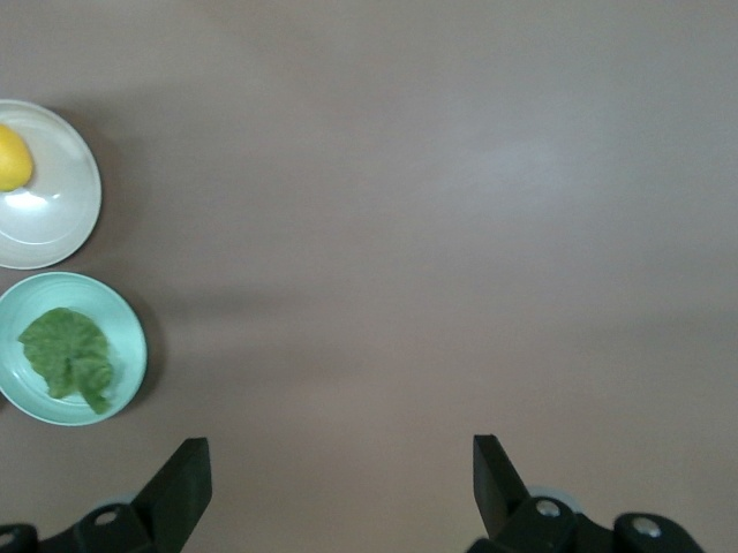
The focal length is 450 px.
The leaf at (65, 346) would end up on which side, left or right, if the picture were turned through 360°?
left

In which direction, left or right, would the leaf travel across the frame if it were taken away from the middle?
left

